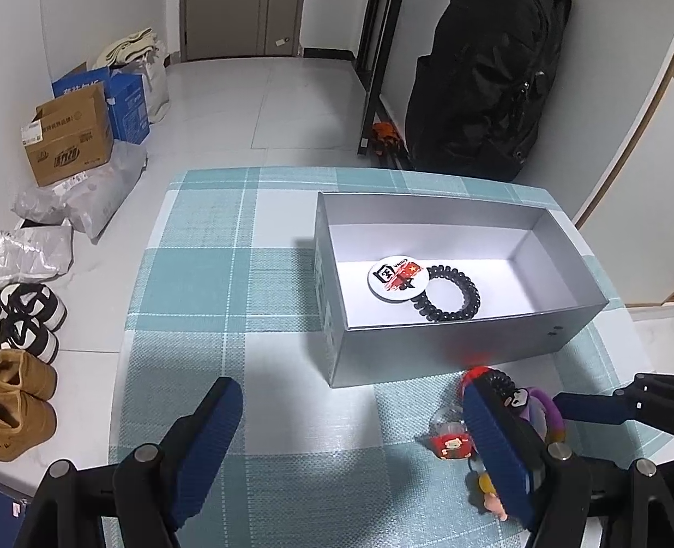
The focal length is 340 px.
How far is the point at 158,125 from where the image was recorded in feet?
3.917

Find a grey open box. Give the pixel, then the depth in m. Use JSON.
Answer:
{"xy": [439, 358], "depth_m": 0.173}

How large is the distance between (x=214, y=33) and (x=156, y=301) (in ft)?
7.909

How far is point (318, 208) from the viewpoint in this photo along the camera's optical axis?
192 mm

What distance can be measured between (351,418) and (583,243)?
32.9 centimetres

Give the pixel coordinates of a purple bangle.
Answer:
(551, 412)

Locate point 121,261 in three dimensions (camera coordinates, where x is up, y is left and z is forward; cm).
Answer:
(4.1, 55.2, 73.6)

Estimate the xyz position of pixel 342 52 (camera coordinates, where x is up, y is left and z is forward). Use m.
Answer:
(1.572, -0.024, 2.010)

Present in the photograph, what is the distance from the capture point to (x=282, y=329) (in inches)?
7.96

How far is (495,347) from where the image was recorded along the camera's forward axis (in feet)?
0.578

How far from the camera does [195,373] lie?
174 millimetres

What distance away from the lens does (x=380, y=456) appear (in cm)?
15.8

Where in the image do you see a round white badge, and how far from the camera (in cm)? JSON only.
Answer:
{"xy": [397, 279], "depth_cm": 22.7}

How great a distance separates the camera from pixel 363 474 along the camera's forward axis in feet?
0.494

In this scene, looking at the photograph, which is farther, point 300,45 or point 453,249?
point 300,45

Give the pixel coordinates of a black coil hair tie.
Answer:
(449, 301)

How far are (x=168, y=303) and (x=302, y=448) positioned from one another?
12.5 cm

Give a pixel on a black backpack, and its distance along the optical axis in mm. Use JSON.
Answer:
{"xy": [483, 63], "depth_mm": 380}

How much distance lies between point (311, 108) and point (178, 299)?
1422 millimetres

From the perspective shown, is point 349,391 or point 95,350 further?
point 95,350

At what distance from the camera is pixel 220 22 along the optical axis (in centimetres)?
170.8
